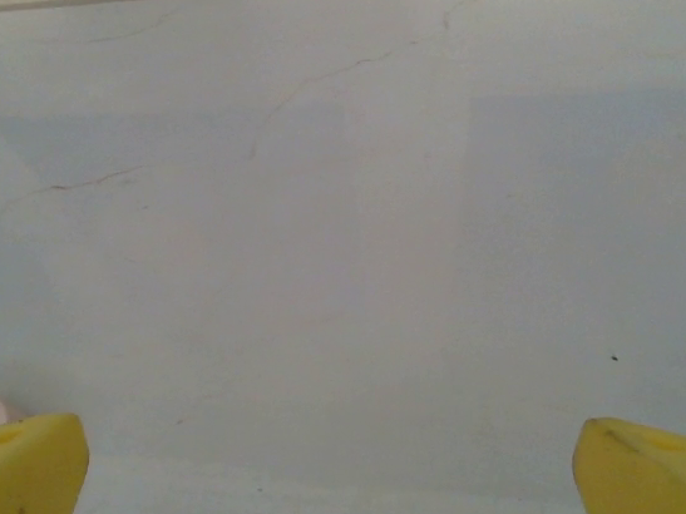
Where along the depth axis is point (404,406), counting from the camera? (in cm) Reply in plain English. The depth of point (404,406) is 16.5 centimetres.
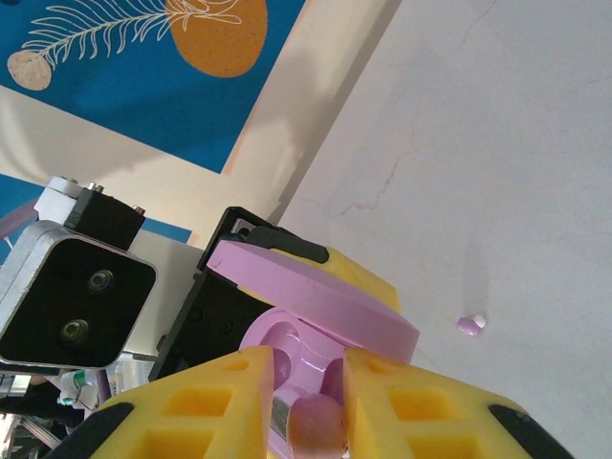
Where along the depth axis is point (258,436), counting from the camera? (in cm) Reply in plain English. The depth of point (258,436) is 7.2 centimetres.
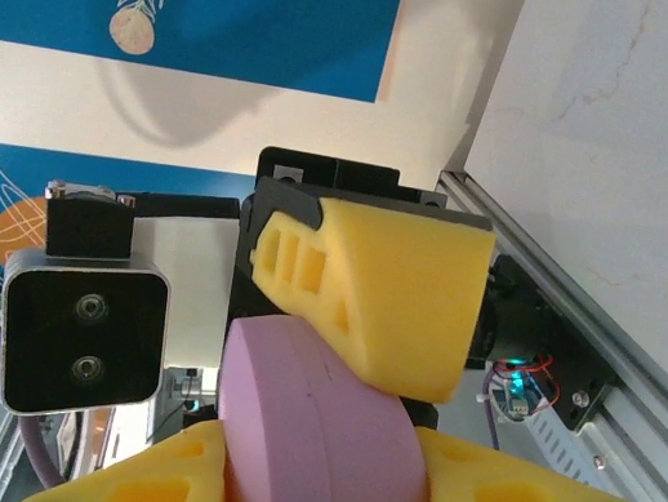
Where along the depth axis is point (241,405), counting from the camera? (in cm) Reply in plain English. The depth of point (241,405) is 8.1 centimetres.
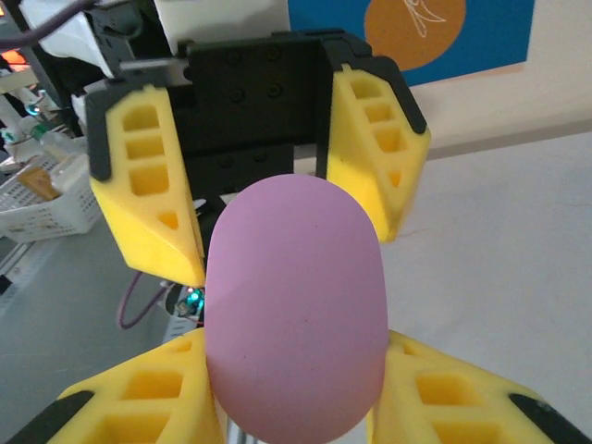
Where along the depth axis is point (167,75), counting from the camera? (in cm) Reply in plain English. The depth of point (167,75) is 13.6 centimetres.
